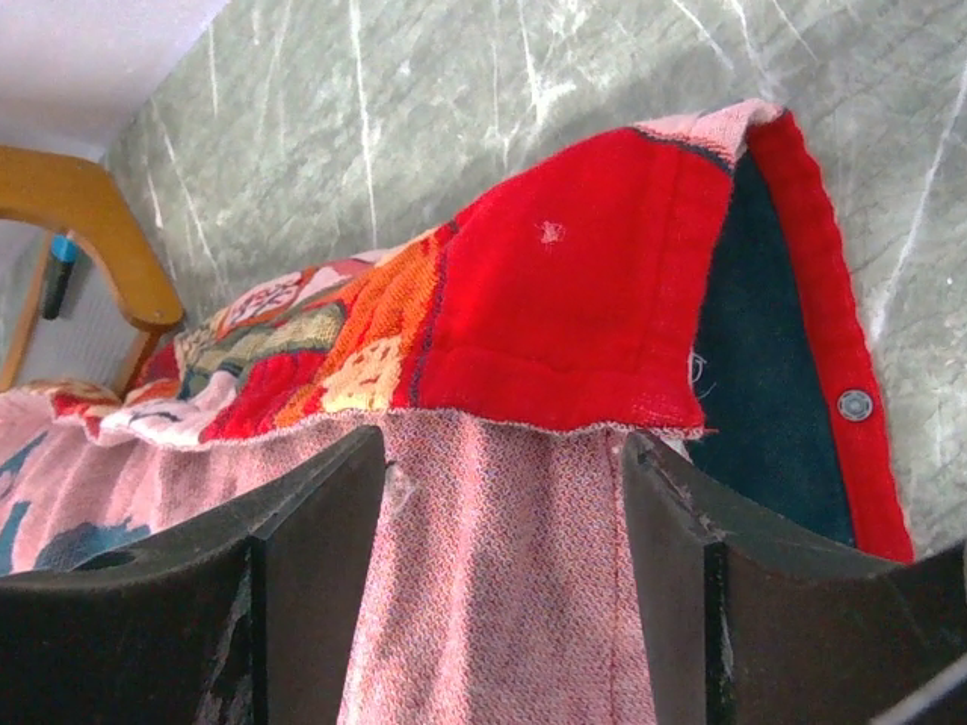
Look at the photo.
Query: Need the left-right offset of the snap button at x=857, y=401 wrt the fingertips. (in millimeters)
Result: Right 125 millimeters.
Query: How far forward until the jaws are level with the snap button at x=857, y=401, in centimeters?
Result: 5.9 centimeters.
